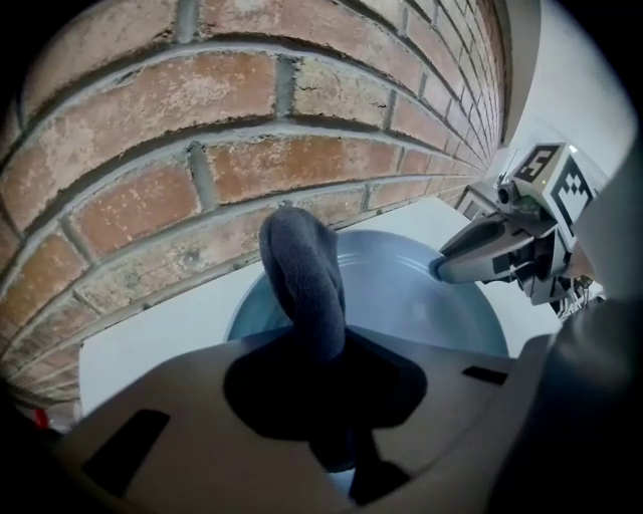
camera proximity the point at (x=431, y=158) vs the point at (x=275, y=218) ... the point at (x=275, y=218)
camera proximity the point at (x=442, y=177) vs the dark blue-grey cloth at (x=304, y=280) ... the dark blue-grey cloth at (x=304, y=280)
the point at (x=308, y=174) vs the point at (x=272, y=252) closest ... the point at (x=272, y=252)
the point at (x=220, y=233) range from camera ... 120 mm
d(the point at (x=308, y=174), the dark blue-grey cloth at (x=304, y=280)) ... 103 mm
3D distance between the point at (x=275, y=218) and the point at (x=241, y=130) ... 67 mm
